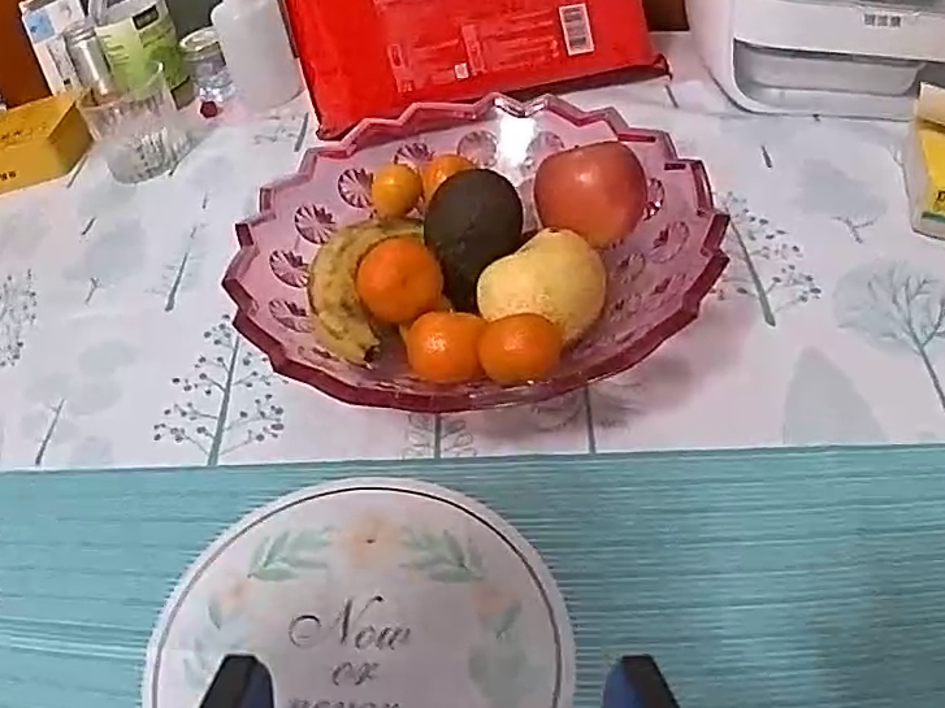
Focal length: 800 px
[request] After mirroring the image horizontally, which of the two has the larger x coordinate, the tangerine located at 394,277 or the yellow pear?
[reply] the tangerine
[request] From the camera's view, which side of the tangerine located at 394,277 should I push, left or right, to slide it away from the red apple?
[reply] right
